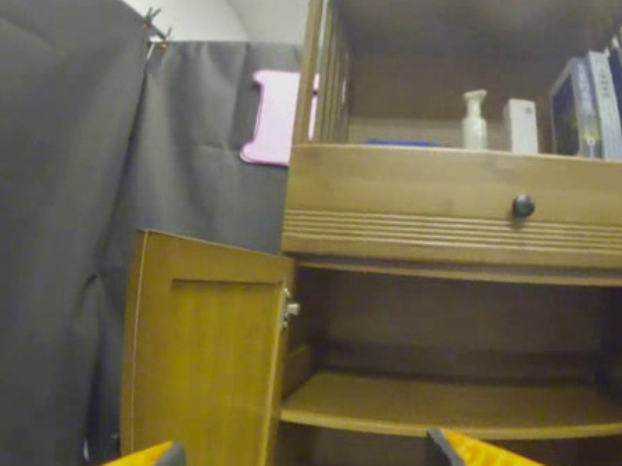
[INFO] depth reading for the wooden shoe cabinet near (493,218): 50 cm.
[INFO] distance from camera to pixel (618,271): 46 cm.
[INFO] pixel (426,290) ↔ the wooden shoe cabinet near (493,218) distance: 37 cm.
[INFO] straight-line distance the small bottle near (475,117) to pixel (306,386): 62 cm.
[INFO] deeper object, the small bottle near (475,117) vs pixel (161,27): Pixel (161,27).
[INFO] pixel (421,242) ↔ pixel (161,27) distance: 134 cm.
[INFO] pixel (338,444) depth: 82 cm.
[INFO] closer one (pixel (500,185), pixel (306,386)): Pixel (500,185).
